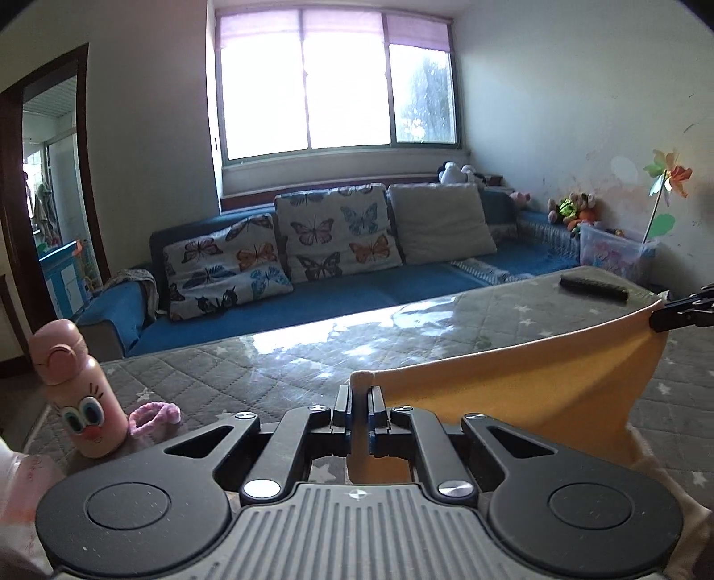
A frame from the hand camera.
- Please give distance of the black remote @ [594, 288] from the blue sofa @ [357, 286]. Give it in centimetres. Round it. Don't use digits.
- One hundred twelve centimetres.
- Tell me the depth offset from the pink cartoon bottle @ [83, 393] to the grey quilted table @ [268, 370]. Give it in centimetres. Round it. Don't use digits.
- Eighteen centimetres.
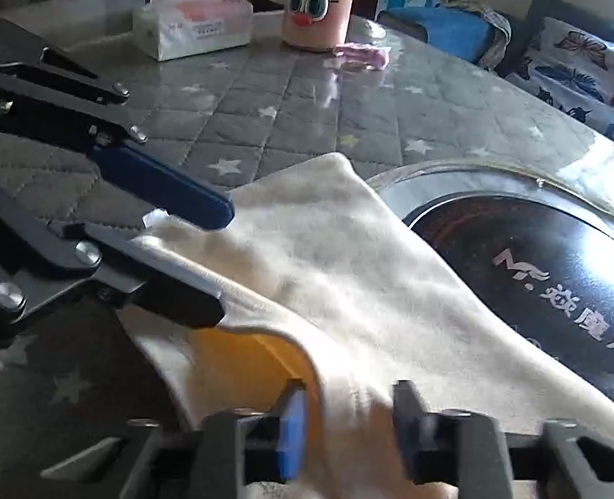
- Please give distance of the spot at pixel [212, 444] from the cloth @ [387, 279]. Give it in centimetres. Round it. Don't use digits.
- Seventeen centimetres.
- Tell me the depth offset from the spot at pixel [354, 473] to the cloth @ [387, 279]. Give it in centimetres. Round it. Don't use digits.
- Ten centimetres.
